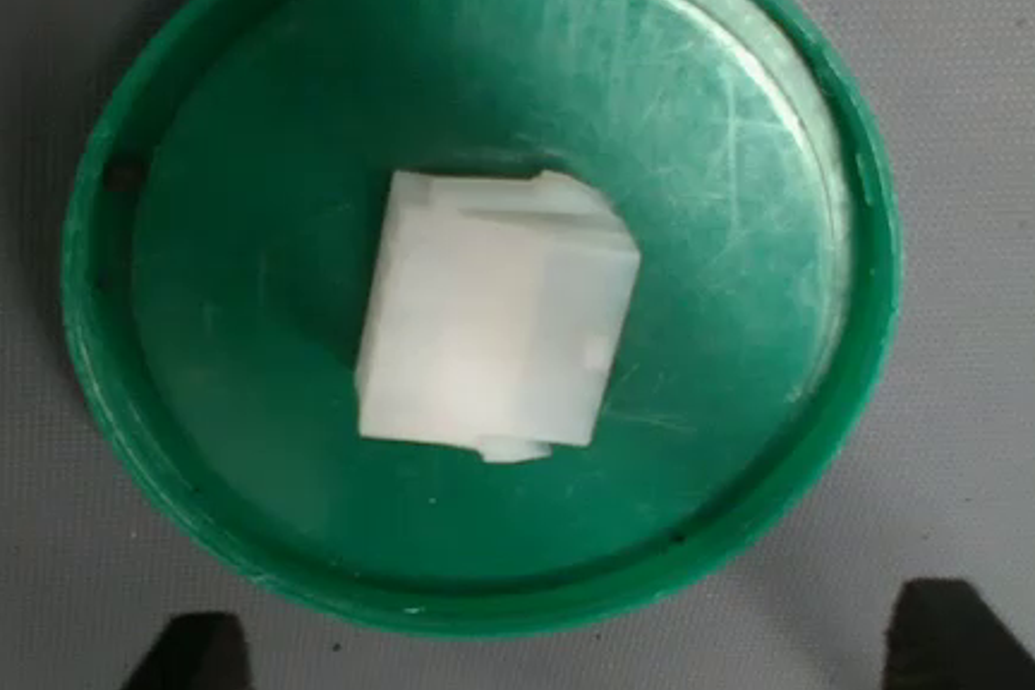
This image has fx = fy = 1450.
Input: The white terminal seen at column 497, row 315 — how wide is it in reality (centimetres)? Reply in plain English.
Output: The breadth of the white terminal seen at column 497, row 315 is about 2.7 cm.
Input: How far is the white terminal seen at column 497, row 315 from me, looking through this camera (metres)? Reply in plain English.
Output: Looking through the camera, the white terminal seen at column 497, row 315 is about 0.149 m away.
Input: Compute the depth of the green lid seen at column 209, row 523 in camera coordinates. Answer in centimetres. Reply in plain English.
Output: The camera sees the green lid seen at column 209, row 523 at a depth of 16.4 cm.
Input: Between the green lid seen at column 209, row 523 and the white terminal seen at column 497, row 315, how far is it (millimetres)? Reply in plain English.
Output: The segment joining the white terminal seen at column 497, row 315 and the green lid seen at column 209, row 523 has a length of 43 mm.
